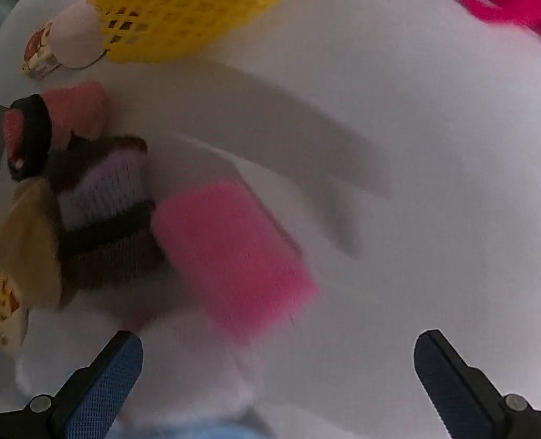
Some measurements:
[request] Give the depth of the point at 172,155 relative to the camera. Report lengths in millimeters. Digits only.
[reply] 178
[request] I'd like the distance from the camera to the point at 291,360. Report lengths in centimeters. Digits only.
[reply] 15.4
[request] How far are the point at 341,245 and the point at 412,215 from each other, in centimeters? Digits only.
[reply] 3.9
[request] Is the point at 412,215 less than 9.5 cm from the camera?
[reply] no
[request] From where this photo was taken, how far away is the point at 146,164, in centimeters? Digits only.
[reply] 18.1
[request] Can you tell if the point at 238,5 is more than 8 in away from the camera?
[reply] no
